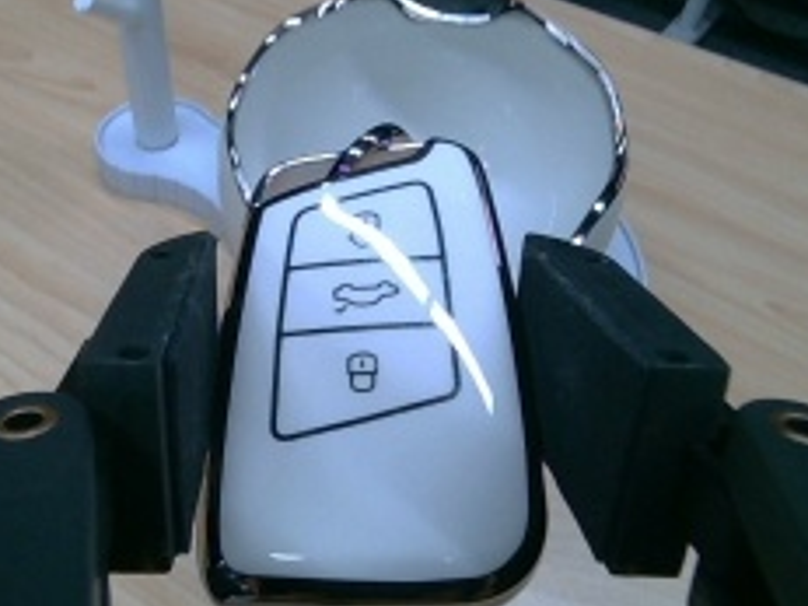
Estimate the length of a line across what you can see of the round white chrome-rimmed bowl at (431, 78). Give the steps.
Real size: about 12.6 cm
Edges: (250, 66), (624, 158)
Size in the image = sqrt((624 - 250)^2 + (158 - 66)^2) = 385 px
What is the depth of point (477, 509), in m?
0.083
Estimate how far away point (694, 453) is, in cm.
7.4
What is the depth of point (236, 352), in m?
0.097
